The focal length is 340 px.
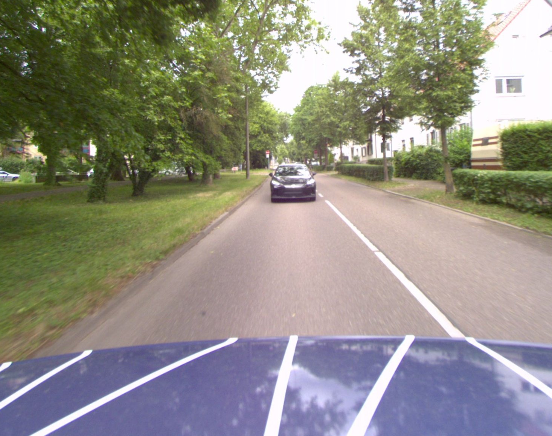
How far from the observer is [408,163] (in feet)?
79.5

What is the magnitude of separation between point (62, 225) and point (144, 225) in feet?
8.43

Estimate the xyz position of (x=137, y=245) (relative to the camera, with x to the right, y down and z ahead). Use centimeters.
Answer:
(-278, 51, 728)

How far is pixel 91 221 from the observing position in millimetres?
10595

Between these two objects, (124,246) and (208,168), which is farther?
(208,168)

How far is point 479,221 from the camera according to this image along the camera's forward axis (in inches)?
334

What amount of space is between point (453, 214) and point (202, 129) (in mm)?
11737

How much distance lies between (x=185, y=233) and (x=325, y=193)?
1100 centimetres

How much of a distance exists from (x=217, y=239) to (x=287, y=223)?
226 centimetres

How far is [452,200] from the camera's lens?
11134 mm

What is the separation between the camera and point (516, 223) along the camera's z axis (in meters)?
7.61

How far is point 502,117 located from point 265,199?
16.1m

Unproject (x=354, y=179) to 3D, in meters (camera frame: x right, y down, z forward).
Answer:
(6.05, -2.92, 25.70)

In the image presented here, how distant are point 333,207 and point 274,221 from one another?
321cm

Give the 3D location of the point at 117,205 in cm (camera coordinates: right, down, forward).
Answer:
(-623, -55, 1405)

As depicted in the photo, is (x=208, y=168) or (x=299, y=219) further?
(x=208, y=168)

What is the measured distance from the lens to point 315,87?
4481 cm

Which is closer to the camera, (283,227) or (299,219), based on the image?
(283,227)

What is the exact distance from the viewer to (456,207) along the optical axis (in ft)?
33.8

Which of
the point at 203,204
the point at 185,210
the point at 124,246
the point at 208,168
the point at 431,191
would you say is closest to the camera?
the point at 124,246

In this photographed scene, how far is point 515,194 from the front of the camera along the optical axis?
25.7 ft

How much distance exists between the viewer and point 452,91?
10971mm

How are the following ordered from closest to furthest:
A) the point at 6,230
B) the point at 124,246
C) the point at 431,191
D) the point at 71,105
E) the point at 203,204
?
the point at 124,246
the point at 71,105
the point at 6,230
the point at 203,204
the point at 431,191
